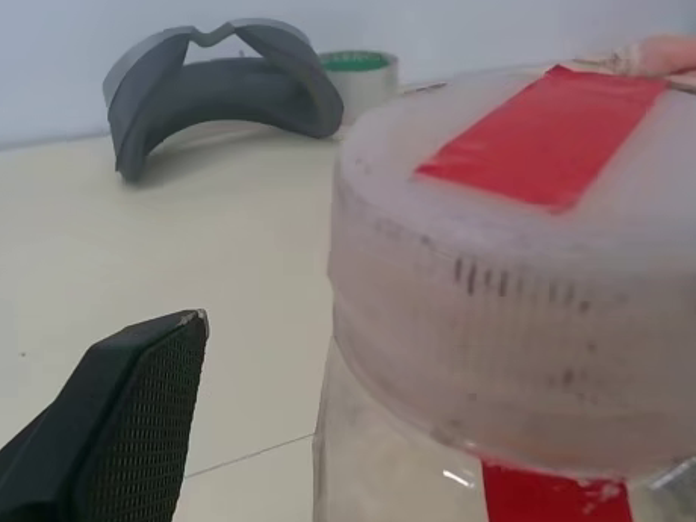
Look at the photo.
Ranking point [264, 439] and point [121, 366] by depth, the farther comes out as point [264, 439].
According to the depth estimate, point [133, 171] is 412 mm from the camera.
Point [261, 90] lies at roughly 465 mm from the camera.
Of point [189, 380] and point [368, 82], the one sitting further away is point [368, 82].
